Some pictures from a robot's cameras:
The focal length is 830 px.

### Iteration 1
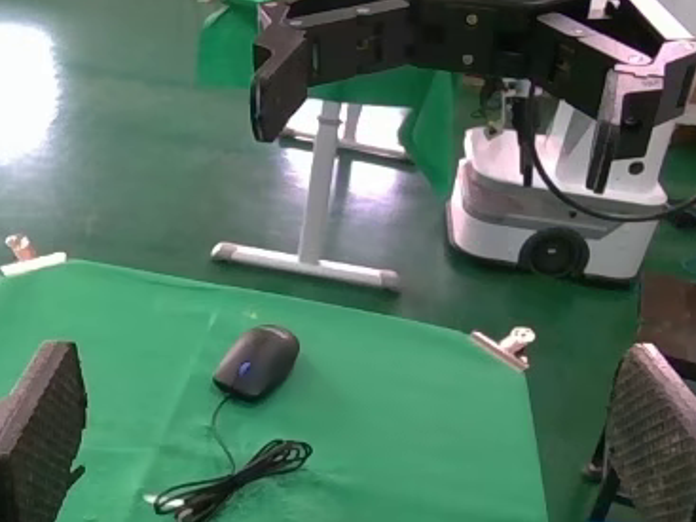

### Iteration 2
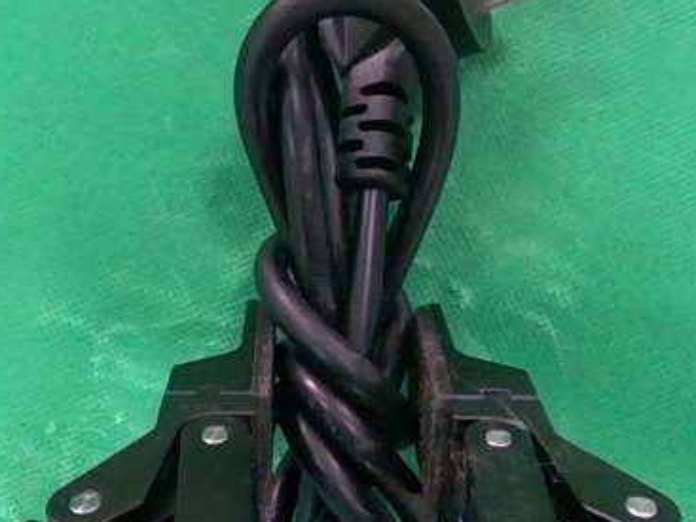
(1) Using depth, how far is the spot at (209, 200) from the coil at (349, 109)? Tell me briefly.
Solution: Best guess: 0.05 m.
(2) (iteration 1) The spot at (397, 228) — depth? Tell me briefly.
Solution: Close to 2.72 m.
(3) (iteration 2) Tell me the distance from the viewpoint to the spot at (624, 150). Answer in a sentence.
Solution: It's about 0.18 m away.
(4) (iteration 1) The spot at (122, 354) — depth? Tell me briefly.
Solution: Estimated at 0.81 m.
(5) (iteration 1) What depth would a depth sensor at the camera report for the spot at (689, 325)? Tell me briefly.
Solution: Somewhere near 1.47 m.
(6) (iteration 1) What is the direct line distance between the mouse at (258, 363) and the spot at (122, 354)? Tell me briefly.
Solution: About 0.14 m apart.
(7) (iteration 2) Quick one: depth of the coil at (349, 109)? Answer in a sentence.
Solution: It's 0.15 m away.
